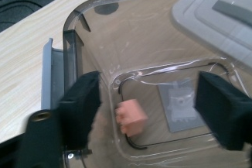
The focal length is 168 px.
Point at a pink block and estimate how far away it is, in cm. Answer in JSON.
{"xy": [132, 118], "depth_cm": 20.1}
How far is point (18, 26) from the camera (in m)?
0.309
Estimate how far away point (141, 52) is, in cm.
27.9
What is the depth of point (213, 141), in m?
0.221
